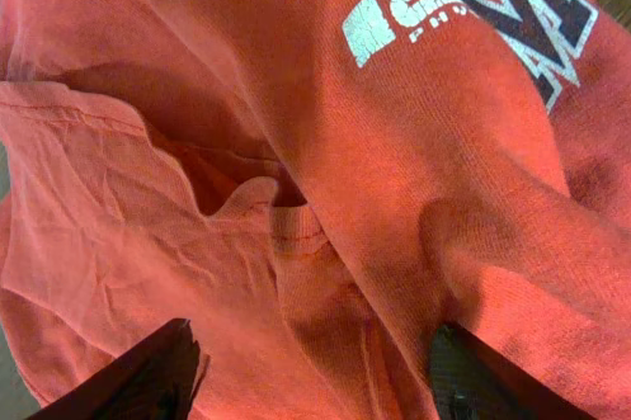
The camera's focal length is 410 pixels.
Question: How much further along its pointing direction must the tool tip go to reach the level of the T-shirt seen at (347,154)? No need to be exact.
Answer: 2 cm.

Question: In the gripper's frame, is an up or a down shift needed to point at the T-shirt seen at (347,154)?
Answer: Up.

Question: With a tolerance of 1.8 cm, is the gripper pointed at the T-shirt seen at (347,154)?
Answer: No.

